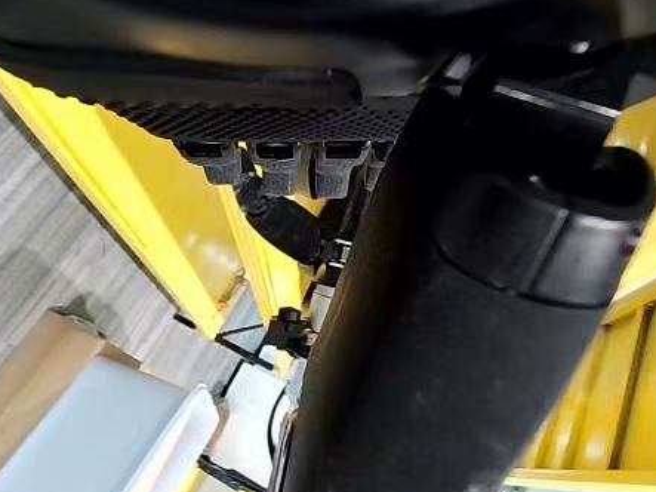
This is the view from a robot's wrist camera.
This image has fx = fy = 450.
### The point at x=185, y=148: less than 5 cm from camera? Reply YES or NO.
NO.

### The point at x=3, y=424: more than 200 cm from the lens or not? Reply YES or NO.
NO.

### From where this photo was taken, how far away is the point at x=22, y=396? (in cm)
103.9

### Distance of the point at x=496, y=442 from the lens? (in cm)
6.5

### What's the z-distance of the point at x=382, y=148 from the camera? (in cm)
12.9

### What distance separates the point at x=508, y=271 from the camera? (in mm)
53

